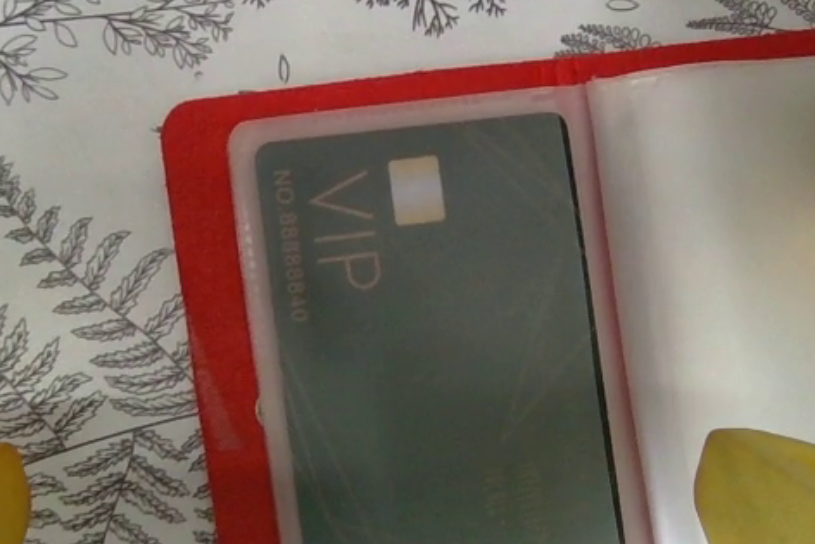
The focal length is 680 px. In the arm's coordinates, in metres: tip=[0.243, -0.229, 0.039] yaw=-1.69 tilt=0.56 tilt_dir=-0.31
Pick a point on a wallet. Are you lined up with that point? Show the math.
Wallet: at (195, 327)
Spot straight below the gripper: (348, 443)
Error right in the picture ≈ -0.024 m
Error up in the picture ≈ 0.019 m
Picture right, in the arm's axes = (cos(yaw), sin(yaw)) = (cos(-1.69), sin(-1.69)) = (-0.119, -0.993)
Picture up, in the arm's axes = (-sin(yaw), cos(yaw)) = (0.993, -0.119)
Move = error right × picture right + error up × picture up = -0.024 × (-0.119, -0.993) + 0.019 × (0.993, -0.119) = (0.022, 0.022) m
New position = tip + move = (0.243, -0.229) + (0.022, 0.022) = (0.265, -0.207) m
Distance to move = √(0.022² + 0.022²) = 0.031 m
Lined up (within 0.02 m)? 0.031 ≥ 0.02, so no
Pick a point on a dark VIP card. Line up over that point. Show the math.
Dark VIP card: at (444, 360)
Spot straight below the gripper: (348, 443)
Error right in the picture ≈ 0.017 m
Error up in the picture ≈ 0.013 m
Picture right, in the arm's axes = (cos(yaw), sin(yaw)) = (cos(-1.69), sin(-1.69)) = (-0.119, -0.993)
Picture up, in the arm's axes = (-sin(yaw), cos(yaw)) = (0.993, -0.119)
Move = error right × picture right + error up × picture up = 0.017 × (-0.119, -0.993) + 0.013 × (0.993, -0.119) = (0.011, -0.018) m
New position = tip + move = (0.243, -0.229) + (0.011, -0.018) = (0.254, -0.247) m
Distance to move = √(0.011² + (-0.018)²) = 0.021 m
Lined up before moving (within 0.02 m)? 0.021 ≥ 0.02, so no
